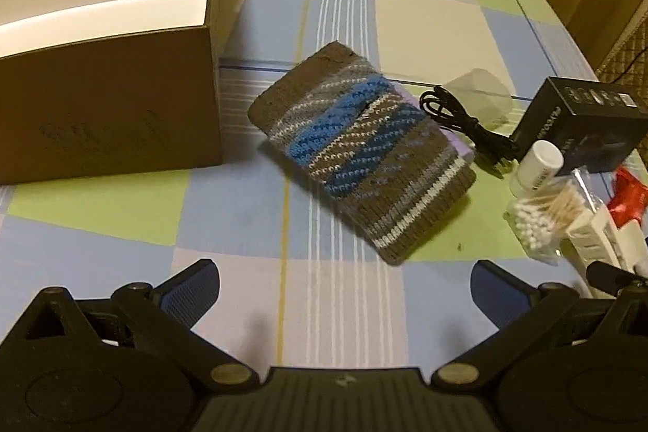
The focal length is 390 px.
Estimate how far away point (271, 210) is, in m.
0.249
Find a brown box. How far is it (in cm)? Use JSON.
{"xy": [102, 86], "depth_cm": 17.7}
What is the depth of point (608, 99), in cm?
26.5
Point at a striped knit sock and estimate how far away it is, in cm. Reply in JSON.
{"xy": [388, 166], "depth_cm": 23.7}
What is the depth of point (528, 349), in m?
0.066
